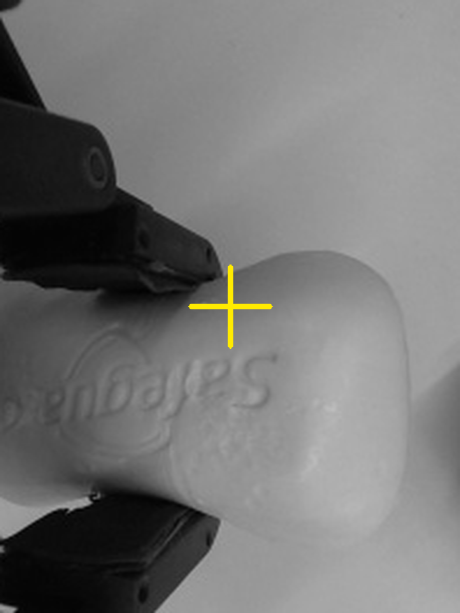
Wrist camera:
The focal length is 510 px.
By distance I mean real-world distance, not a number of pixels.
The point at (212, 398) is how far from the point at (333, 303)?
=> About 24 mm.
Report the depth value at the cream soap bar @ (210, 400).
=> About 78 mm.
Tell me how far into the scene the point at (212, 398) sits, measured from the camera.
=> About 78 mm.
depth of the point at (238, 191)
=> About 186 mm.
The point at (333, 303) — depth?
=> About 77 mm.
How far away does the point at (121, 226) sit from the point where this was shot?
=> About 71 mm.
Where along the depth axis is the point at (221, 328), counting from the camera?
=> About 80 mm.
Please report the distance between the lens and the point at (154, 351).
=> About 83 mm.
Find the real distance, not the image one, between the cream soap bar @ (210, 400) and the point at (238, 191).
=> About 122 mm.
